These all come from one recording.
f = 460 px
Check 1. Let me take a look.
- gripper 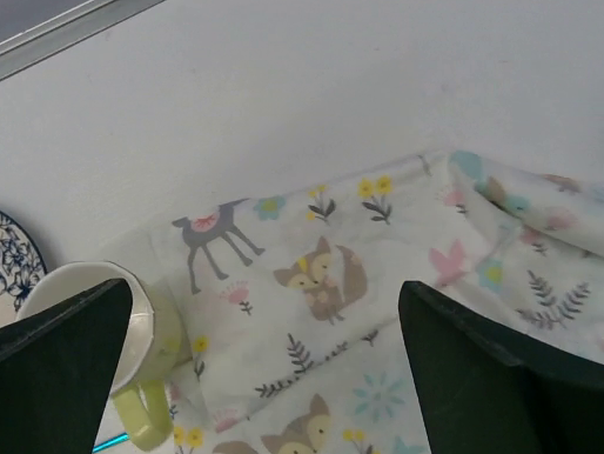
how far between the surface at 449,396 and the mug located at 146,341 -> The distance separating the surface at 449,396 and the mug located at 146,341 is roughly 19.8 cm.
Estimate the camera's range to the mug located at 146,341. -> The picture puts the mug located at 146,341 at a depth of 25.9 cm.
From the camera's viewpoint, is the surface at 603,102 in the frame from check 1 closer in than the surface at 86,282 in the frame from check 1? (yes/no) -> No.
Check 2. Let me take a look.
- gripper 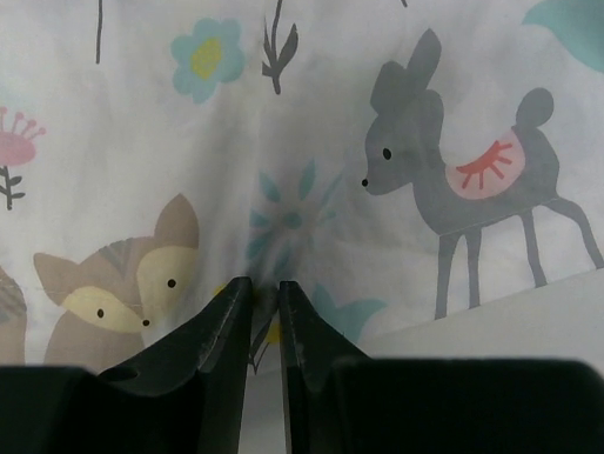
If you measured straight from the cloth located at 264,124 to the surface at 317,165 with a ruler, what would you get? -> The actual distance between the cloth located at 264,124 and the surface at 317,165 is close to 2.1 cm.
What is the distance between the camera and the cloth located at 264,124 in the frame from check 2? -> The scene depth at the cloth located at 264,124 in the frame from check 2 is 14.3 cm.
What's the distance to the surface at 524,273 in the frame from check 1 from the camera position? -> The surface at 524,273 in the frame from check 1 has a depth from the camera of 37.5 cm.
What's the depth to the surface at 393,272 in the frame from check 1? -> The surface at 393,272 in the frame from check 1 appears at a camera distance of 37.7 cm.
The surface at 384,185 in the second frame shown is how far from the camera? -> The surface at 384,185 in the second frame shown is at a depth of 14.8 cm.
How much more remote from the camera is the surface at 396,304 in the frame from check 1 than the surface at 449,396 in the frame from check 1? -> From the camera, the surface at 396,304 in the frame from check 1 is more distant than the surface at 449,396 in the frame from check 1 by 26.2 cm.
